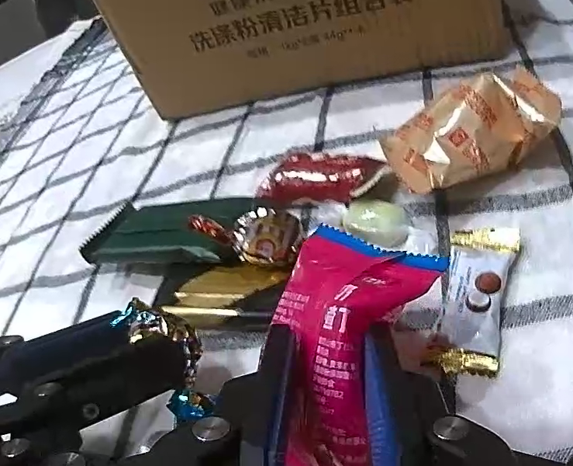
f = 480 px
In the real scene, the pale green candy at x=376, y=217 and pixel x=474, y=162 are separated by 4.5cm, point to point.
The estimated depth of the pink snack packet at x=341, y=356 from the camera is 11.1cm.
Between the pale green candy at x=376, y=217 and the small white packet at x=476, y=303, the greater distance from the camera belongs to the pale green candy.
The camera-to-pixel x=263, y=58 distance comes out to 27.1cm.
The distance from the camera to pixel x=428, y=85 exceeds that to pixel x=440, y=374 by 10.7cm.
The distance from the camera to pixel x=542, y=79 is 22.2cm.
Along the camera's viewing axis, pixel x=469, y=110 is 17.5cm out.
